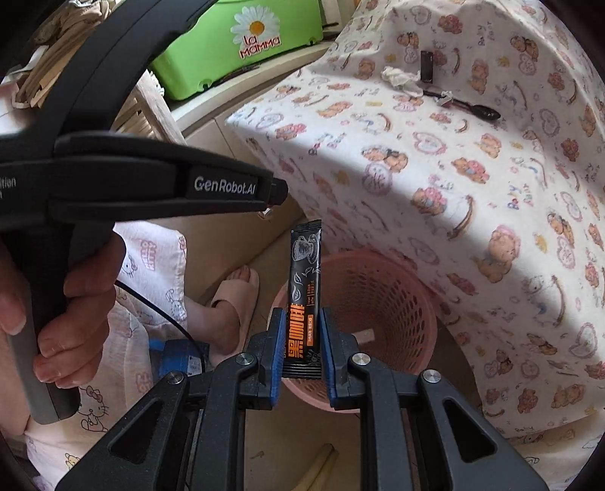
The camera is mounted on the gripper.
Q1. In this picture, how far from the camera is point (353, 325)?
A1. About 49.6 centimetres from the camera.

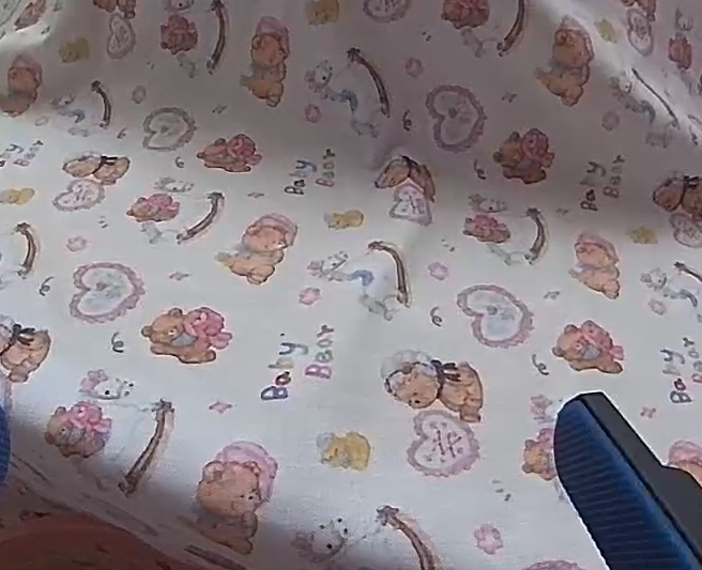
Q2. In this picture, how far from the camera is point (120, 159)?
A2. About 33.4 centimetres from the camera.

